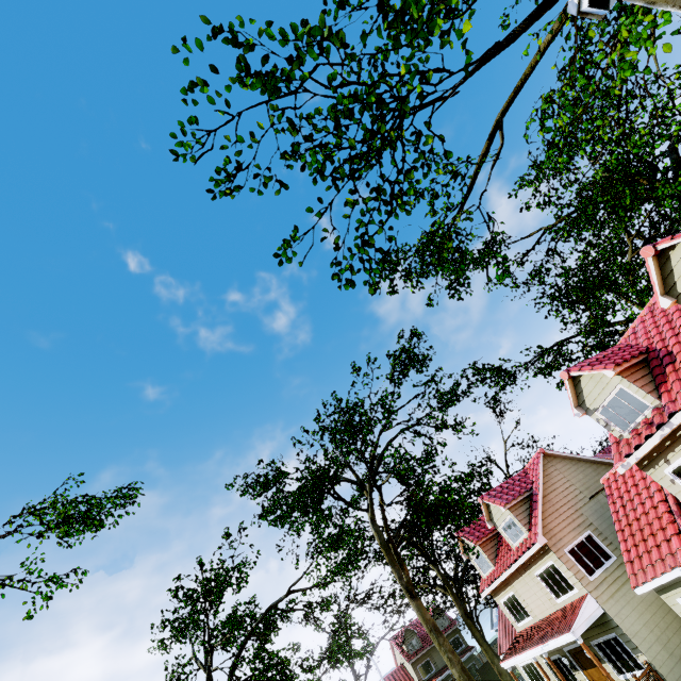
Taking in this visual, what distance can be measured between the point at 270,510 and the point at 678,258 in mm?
31549

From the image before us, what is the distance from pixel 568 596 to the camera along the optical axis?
52.2 ft

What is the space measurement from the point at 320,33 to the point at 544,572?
22528mm

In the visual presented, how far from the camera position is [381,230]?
6742 mm

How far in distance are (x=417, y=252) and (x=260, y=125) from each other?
10694mm

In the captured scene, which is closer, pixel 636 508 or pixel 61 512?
pixel 636 508

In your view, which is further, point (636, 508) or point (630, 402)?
point (636, 508)

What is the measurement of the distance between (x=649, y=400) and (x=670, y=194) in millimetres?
13405

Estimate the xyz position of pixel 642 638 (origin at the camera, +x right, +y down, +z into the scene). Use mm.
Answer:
(12175, 12046, 13742)

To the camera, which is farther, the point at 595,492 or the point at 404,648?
the point at 404,648

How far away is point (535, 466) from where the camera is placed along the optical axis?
19344mm

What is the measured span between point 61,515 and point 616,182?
3505 centimetres

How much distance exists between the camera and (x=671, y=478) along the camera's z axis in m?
10.9

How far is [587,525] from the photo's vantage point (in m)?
17.1

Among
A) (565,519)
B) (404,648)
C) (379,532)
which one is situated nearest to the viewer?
(565,519)

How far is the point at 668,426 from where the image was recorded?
1019 centimetres

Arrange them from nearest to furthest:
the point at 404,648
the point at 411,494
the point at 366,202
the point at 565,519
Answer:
the point at 366,202
the point at 565,519
the point at 411,494
the point at 404,648

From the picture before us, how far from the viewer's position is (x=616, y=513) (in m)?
15.4

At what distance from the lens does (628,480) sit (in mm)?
15125

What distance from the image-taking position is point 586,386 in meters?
12.5

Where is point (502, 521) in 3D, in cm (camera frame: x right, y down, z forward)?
(885, 990, 1858)

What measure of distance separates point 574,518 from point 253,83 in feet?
72.6

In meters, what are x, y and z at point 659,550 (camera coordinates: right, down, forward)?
(11.87, 7.83, 12.69)
